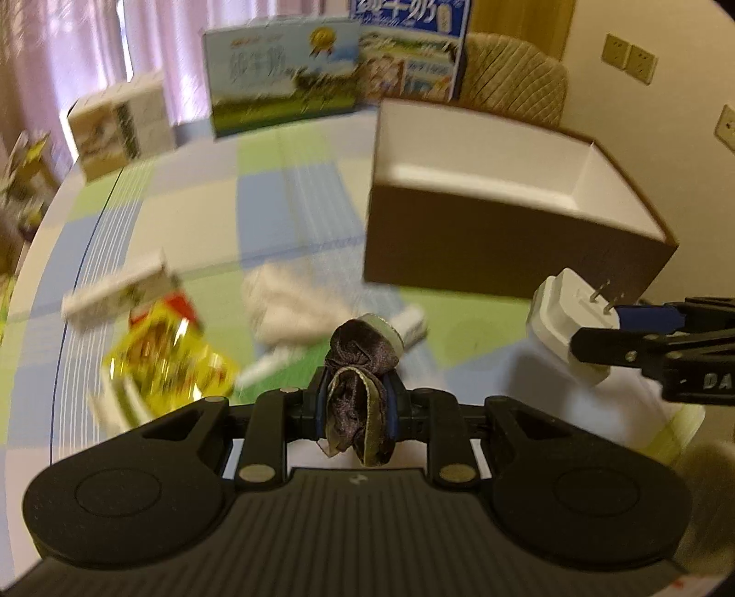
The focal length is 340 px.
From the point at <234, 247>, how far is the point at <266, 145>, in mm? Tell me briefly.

distance from the point at <234, 247> to the point at <266, 145> is roughly 248 mm

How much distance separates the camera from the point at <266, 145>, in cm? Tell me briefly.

Seen from the camera, the point at <266, 145> lies at a depth of 52 cm.

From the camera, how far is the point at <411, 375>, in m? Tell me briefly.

The range from the camera to the point at <411, 375> is 0.28 m.

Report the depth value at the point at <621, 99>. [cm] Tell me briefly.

The point at <621, 99> lies at roughly 60 cm from the camera.

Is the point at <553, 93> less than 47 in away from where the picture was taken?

Yes

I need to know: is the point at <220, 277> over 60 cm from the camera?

No

